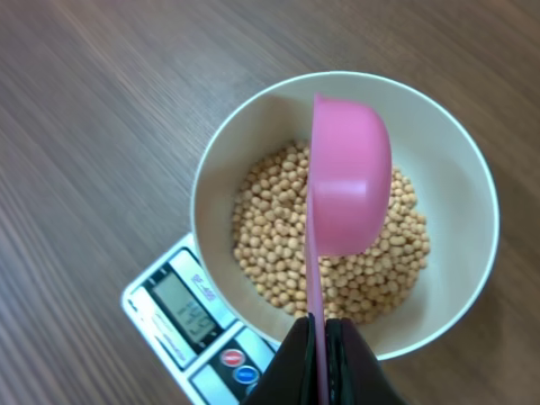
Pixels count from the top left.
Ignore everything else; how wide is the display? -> around 2.0 centimeters
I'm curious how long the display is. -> around 5.0 centimeters
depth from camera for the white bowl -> around 23.4 centimeters
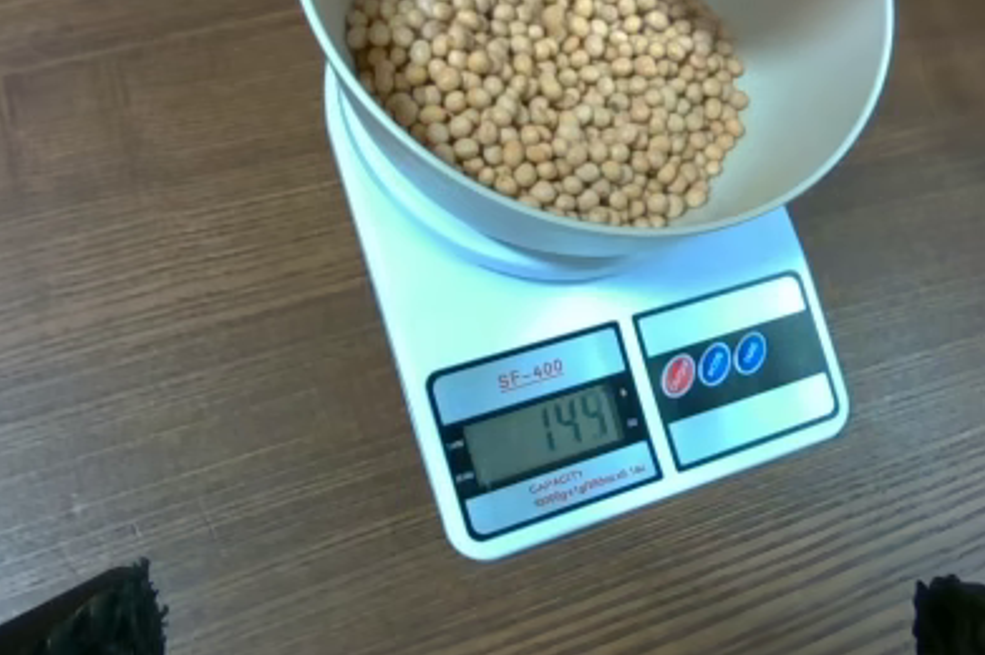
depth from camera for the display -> around 26.5 centimeters
